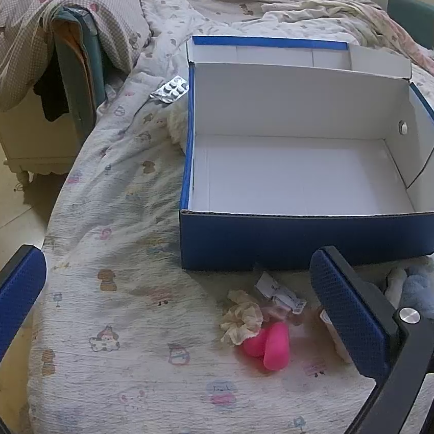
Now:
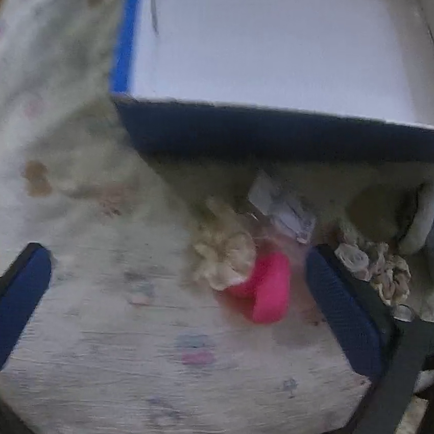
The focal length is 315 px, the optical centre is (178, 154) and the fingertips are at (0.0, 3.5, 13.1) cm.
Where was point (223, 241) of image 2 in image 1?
[240, 312]
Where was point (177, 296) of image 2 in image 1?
[208, 357]
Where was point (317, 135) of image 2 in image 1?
[309, 239]
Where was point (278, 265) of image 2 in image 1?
[278, 326]
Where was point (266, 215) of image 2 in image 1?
[269, 297]
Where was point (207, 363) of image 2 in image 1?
[231, 402]
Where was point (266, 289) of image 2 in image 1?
[272, 340]
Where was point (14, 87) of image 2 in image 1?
[89, 219]
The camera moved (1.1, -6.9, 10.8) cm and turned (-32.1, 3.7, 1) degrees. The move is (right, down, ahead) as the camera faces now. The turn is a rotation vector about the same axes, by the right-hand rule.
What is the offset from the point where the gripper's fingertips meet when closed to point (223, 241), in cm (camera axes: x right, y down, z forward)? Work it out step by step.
Match in image 1: (240, 312)
Lens distortion: too large to triangulate
Depth ≈ 18.5 cm
Right of the camera ≈ 2.7 cm
Down from the camera ≈ 5.3 cm
From the fingertips = (right, down, depth) − fingertips = (2.7, 5.3, 18.5) − (0.0, 3.5, 13.1) = (2.7, 1.8, 5.4) cm
Would the fingertips close on that exact spot? no
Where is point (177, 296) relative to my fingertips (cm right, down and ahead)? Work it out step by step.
Match in image 1: (208, 357)
Lens distortion: too large to triangulate
Depth ≈ 19.6 cm
Right of the camera ≈ 0.0 cm
Down from the camera ≈ 9.5 cm
From the fingertips = (right, down, depth) − fingertips = (0.0, 9.5, 19.6) − (0.0, 3.5, 13.1) = (0.0, 6.0, 6.5) cm
Would the fingertips close on that exact spot? no
